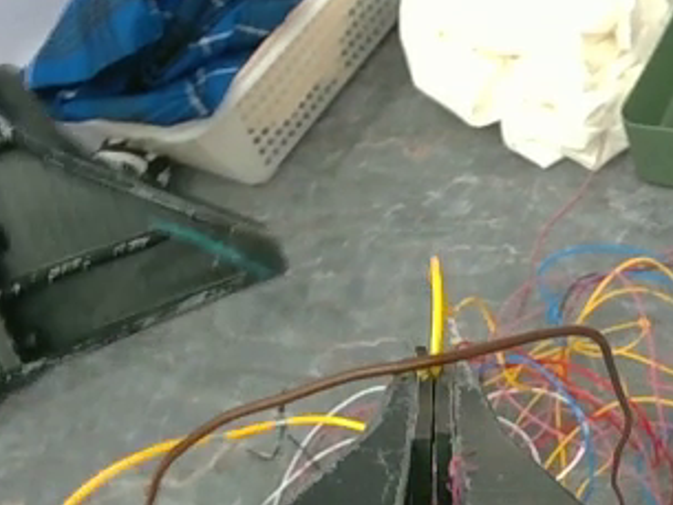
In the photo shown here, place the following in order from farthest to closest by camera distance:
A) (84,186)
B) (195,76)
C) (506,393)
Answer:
(195,76), (506,393), (84,186)

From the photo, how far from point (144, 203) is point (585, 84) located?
40.4cm

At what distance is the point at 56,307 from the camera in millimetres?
256

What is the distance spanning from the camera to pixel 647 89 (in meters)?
0.56

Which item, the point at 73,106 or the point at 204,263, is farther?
the point at 73,106

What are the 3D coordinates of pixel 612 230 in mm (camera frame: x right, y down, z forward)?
(183, -15, 553)

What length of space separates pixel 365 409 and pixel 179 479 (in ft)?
0.44

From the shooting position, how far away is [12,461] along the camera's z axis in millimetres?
661

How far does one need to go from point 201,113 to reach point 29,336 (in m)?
0.38

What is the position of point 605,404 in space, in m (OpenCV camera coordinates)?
(0.155, 0.088, 0.482)

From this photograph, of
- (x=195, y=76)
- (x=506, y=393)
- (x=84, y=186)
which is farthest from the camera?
(x=195, y=76)

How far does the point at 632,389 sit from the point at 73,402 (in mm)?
412

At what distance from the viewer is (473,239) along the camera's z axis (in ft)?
1.97

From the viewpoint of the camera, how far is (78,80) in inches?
24.64

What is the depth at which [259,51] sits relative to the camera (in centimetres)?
64.0

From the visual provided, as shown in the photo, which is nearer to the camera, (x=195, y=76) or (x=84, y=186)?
(x=84, y=186)

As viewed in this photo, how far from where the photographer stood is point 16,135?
0.801ft

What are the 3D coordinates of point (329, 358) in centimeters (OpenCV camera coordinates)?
(-0.3, 7.2, 59.2)

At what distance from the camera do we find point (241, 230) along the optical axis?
266mm

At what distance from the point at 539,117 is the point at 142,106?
0.28 meters

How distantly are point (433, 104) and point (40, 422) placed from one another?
1.277ft

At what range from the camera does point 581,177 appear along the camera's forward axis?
0.59 meters
